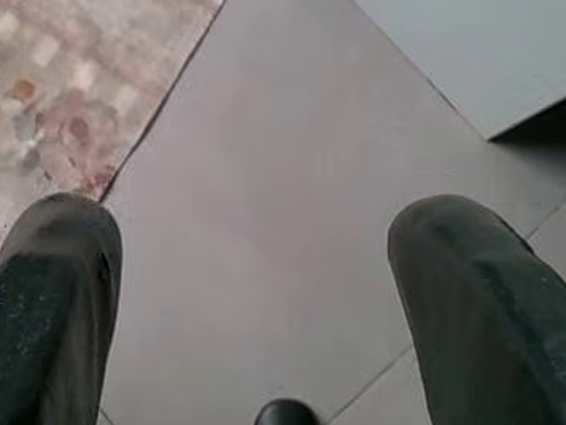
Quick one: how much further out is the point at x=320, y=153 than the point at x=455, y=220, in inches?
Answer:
23.5
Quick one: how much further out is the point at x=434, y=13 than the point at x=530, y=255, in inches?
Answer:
21.1
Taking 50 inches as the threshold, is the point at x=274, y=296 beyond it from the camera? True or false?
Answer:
False
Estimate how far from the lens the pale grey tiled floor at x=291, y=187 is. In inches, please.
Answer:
26.8
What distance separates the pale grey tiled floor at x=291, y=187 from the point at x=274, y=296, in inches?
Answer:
4.5
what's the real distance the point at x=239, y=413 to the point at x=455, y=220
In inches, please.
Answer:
23.4
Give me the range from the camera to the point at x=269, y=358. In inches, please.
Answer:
25.9
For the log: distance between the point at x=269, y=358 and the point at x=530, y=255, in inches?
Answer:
23.5
